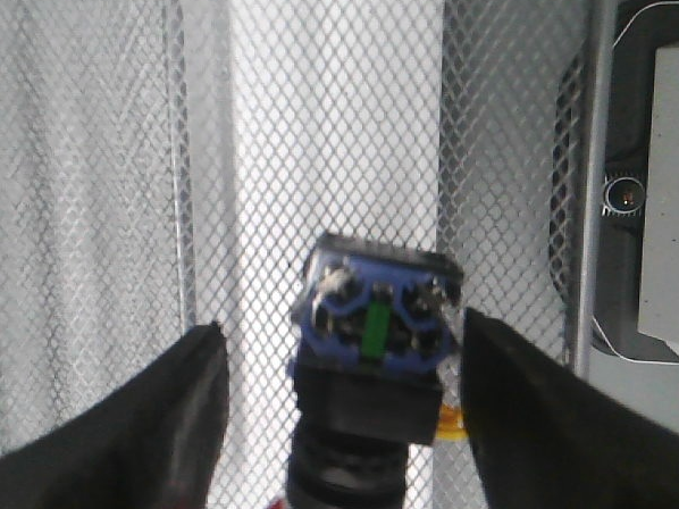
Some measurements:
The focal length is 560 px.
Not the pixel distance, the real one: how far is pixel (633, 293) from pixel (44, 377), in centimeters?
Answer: 71.9
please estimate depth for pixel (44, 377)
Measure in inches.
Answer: 10.5
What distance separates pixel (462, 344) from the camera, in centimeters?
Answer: 12.1
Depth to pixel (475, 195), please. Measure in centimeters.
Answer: 22.8
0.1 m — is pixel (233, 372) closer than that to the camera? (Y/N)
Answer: N
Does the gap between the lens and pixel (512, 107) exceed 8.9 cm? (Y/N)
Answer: Y
